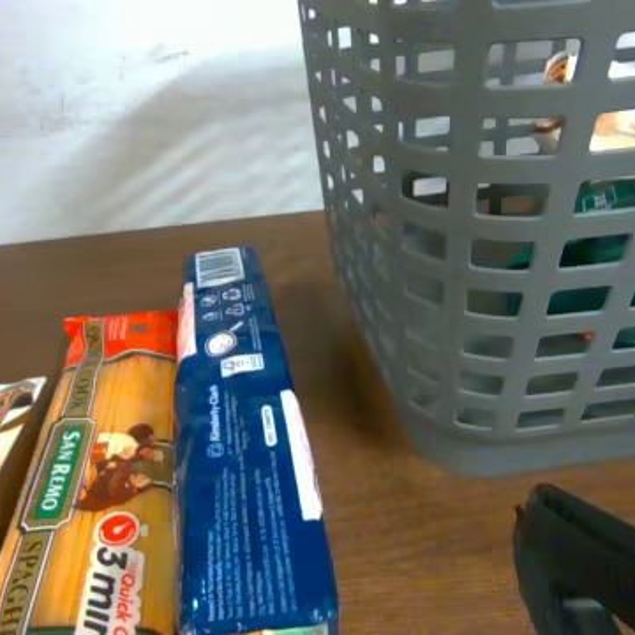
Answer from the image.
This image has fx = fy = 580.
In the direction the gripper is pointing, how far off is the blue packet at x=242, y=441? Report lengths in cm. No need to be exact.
13
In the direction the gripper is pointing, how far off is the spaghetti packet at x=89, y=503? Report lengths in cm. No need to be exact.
14
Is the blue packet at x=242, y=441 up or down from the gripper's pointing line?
down
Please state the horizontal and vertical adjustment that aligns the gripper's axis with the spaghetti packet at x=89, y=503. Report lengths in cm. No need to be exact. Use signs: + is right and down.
[-7, 13]
